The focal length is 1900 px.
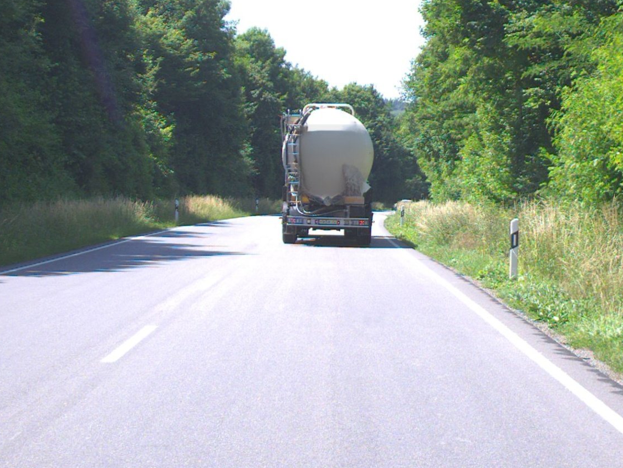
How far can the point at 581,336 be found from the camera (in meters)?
20.0

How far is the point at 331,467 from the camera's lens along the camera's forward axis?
10.5 metres

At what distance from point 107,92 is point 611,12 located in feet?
104

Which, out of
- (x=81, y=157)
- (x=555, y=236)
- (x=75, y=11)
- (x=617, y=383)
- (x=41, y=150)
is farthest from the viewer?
(x=75, y=11)

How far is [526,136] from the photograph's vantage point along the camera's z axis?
221 ft

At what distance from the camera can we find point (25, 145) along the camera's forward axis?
220 ft

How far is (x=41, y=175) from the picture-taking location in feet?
218

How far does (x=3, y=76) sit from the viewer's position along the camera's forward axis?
6433 centimetres

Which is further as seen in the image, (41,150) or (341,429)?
(41,150)

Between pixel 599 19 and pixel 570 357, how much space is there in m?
36.9

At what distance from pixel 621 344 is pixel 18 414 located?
7412mm

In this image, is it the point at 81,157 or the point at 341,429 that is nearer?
the point at 341,429

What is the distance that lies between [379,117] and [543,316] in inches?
1130

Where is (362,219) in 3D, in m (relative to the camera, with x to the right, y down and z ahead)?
(1.38, -0.40, 50.91)

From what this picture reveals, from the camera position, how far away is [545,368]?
16055 millimetres

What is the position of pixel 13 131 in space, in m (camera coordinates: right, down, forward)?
(-9.06, -3.11, 57.95)

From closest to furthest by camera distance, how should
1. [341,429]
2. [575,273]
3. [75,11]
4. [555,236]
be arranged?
1. [341,429]
2. [575,273]
3. [555,236]
4. [75,11]

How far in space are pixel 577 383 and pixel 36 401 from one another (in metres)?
4.26

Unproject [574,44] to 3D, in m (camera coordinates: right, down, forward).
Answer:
(7.54, -5.40, 54.28)

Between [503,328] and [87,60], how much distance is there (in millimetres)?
59986

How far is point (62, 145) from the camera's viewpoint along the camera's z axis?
73.4 m

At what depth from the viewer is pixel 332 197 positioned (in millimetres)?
51488
